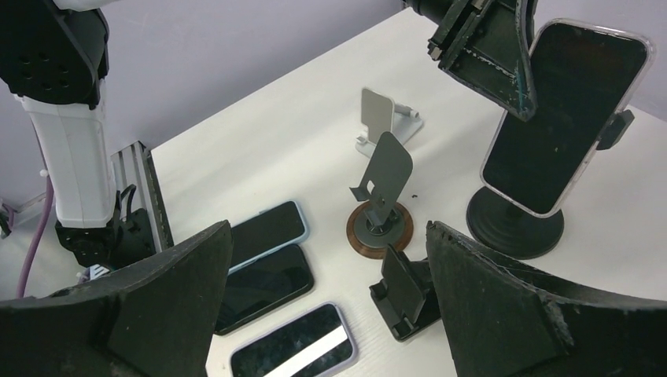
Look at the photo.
Is the phone at (562, 117) left or right of the robot hand? right
How far ahead, along the approach direction, is the phone at (562, 117) from the gripper fingers? Use inches. Roughly is fine. 5 inches
